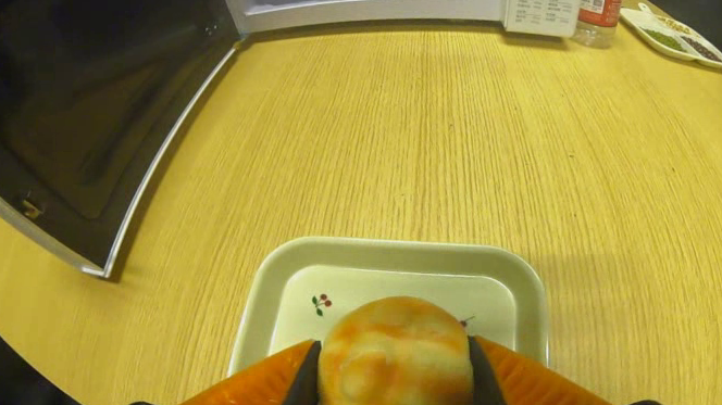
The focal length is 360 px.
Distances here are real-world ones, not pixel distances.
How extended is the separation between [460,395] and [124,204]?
0.814 feet

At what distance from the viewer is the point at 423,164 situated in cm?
22.8

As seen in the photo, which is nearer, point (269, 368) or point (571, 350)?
point (269, 368)

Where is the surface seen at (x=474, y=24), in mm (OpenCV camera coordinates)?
(122, -231, 338)

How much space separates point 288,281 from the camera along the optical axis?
0.19 m

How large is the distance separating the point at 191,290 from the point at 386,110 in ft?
0.67

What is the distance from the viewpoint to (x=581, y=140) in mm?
220

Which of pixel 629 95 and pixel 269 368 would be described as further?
pixel 629 95

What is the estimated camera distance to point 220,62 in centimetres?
33.4

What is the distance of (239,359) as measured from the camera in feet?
0.49

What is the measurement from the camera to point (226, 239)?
21.6 cm

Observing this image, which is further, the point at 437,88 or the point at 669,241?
the point at 437,88

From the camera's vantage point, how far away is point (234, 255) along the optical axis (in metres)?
0.21

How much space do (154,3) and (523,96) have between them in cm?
33.8

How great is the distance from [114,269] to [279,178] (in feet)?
0.51

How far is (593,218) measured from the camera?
0.18m

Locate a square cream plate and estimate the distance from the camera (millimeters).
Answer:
[386,264], 182 millimeters

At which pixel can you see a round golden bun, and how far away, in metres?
(395, 390), 0.101 metres

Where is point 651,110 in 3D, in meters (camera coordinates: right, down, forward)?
(0.259, -0.099, 0.231)

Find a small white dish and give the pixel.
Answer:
(675, 37)
